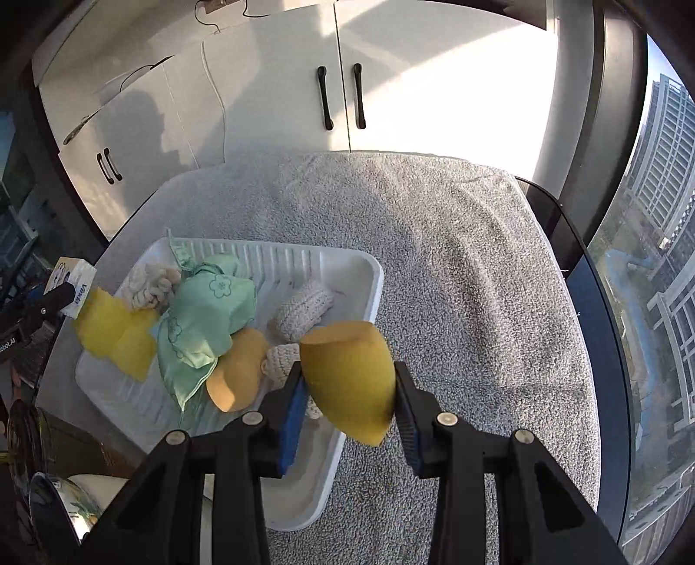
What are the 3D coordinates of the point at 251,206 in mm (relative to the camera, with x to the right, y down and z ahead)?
(-128, -125, 319)

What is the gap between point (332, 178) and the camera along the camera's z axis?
1.112 feet

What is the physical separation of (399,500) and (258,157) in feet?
2.009

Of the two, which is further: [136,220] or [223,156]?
[223,156]

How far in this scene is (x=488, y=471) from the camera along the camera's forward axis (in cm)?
6.1

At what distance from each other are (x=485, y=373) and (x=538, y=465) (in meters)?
0.123

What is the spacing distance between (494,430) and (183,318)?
203mm

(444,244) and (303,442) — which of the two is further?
(444,244)

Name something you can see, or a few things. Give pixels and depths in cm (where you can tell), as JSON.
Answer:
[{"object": "cream rope knot", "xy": [150, 283]}, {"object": "green cloth", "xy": [204, 322], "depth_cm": 13.0}, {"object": "yellow egg-shaped sponge", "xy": [350, 378], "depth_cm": 9.3}]

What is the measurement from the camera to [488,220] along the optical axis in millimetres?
260

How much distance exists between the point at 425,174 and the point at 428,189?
0.143ft

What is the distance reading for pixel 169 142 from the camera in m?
0.459

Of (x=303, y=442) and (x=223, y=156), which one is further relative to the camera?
(x=223, y=156)

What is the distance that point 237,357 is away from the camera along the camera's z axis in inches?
5.91

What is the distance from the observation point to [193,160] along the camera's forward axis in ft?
1.660

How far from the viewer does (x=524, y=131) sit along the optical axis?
0.336 meters

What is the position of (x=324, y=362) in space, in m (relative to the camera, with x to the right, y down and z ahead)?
(-0.009, 0.022, 0.096)

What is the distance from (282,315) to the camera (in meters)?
0.185
